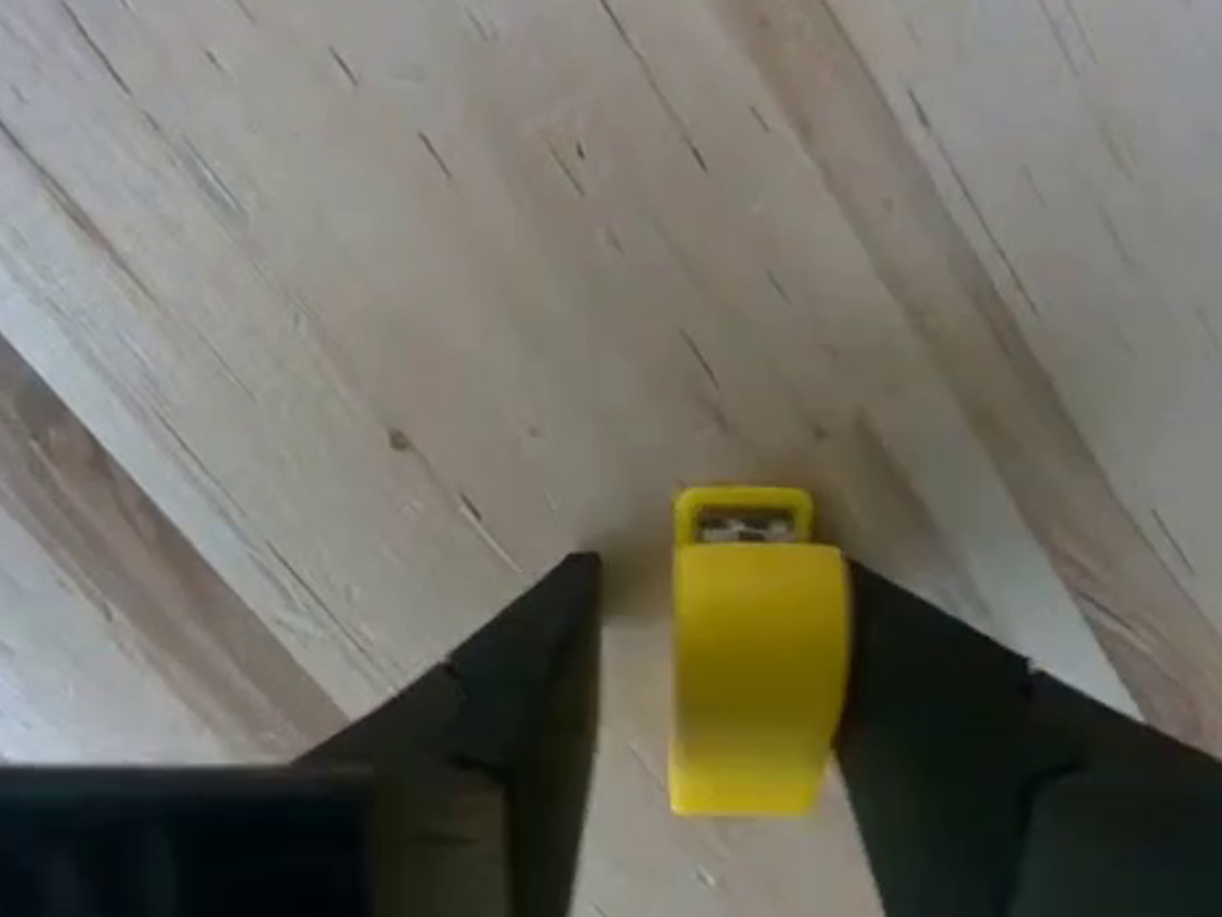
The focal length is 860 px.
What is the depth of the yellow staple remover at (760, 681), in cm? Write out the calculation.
Physical size ≈ 3.6 cm
Endpoints: (758, 816), (763, 487)
Apparent size = √((763 - 758)² + (816 - 487)²) = 329 px
Distance from the camera = focal length · physical size / apparent size = 860 · 3.6 / 329 = 9.4 cm
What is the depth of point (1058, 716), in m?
0.07
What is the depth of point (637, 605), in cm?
10.4
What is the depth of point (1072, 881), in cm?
5.5
